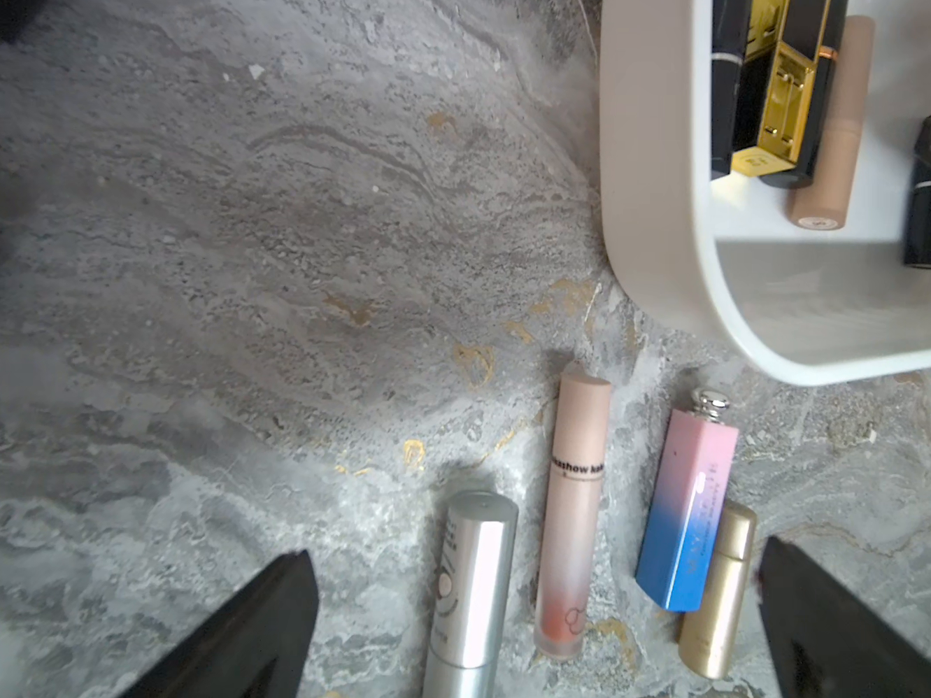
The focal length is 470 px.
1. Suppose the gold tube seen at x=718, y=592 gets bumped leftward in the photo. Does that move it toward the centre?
yes
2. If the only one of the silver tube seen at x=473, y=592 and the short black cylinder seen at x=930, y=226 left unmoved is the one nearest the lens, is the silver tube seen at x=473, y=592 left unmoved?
yes
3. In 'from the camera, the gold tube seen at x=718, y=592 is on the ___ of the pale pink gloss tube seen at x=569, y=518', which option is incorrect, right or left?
left
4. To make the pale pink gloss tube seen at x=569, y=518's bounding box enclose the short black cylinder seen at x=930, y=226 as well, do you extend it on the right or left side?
right
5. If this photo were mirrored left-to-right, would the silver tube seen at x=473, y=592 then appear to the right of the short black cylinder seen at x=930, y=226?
yes
